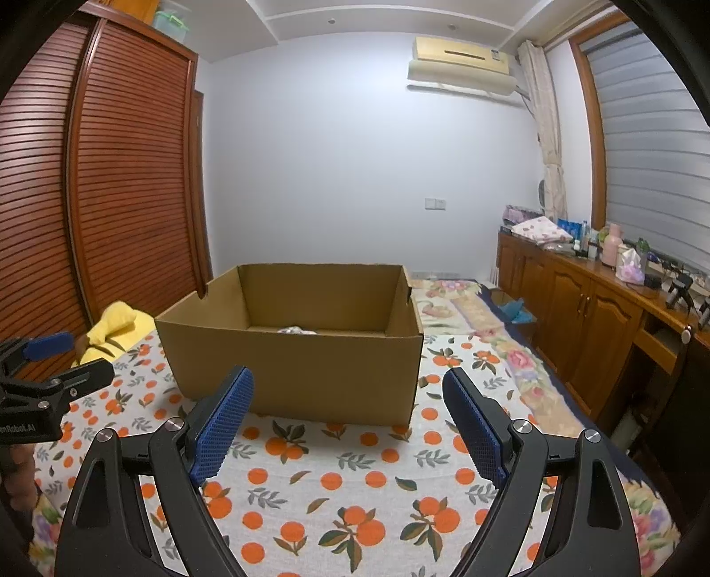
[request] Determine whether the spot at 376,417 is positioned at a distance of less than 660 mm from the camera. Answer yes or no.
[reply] Yes
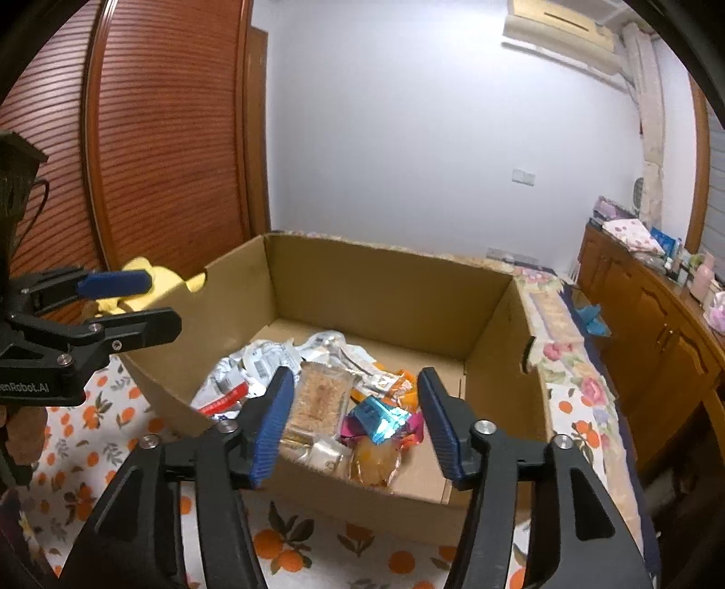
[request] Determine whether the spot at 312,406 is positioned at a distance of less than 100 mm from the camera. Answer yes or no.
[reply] No
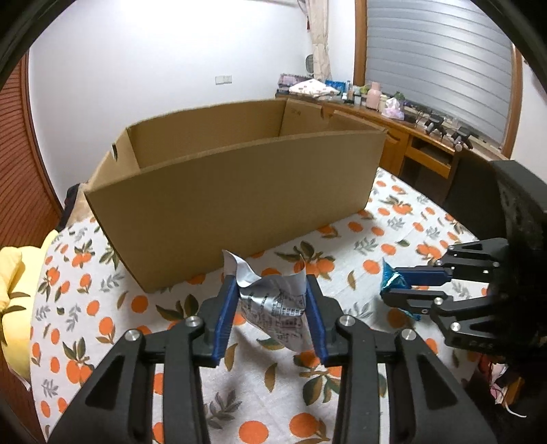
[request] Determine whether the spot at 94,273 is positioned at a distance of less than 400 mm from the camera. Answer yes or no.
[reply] Yes
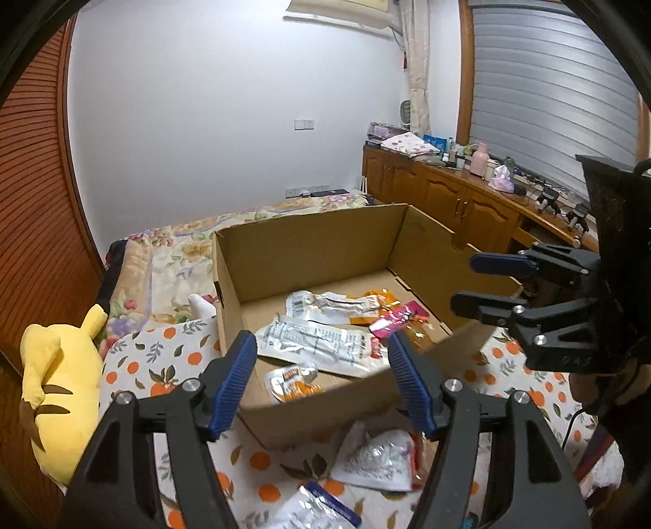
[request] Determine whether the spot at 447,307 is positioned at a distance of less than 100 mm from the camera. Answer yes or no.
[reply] No
